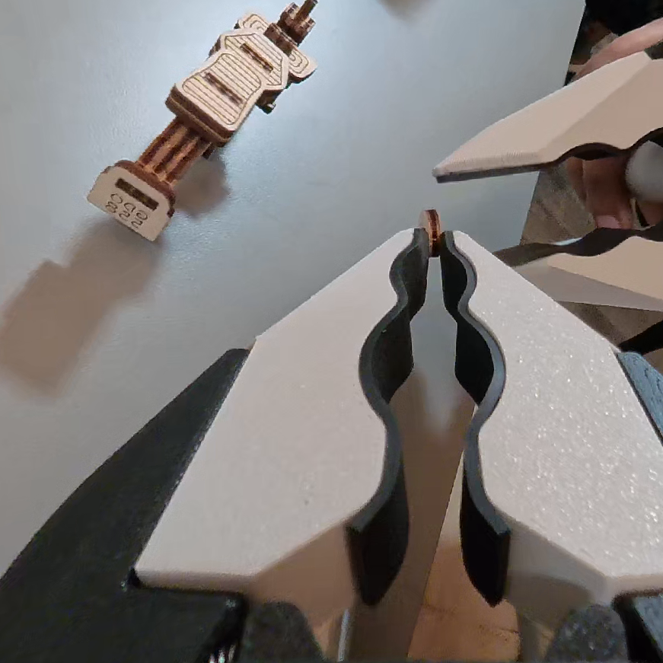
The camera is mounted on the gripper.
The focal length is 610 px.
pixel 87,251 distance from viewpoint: 15.6 centimetres
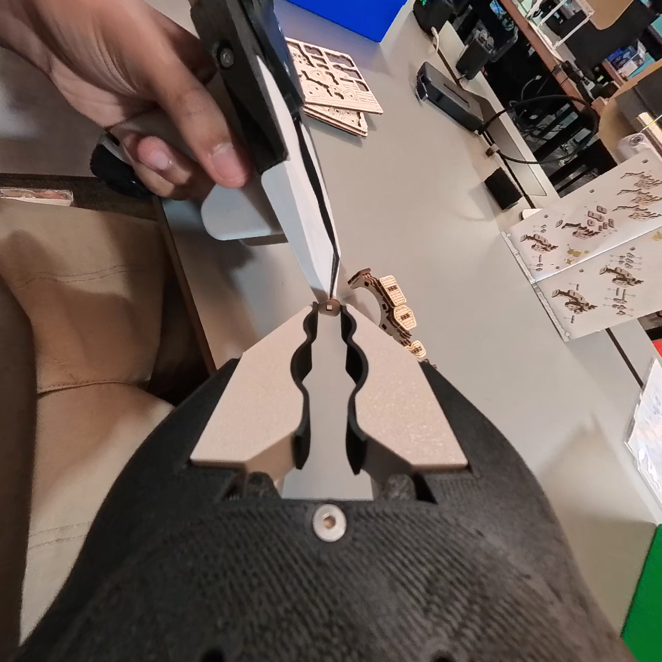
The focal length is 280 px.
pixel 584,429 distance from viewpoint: 31.9 centimetres
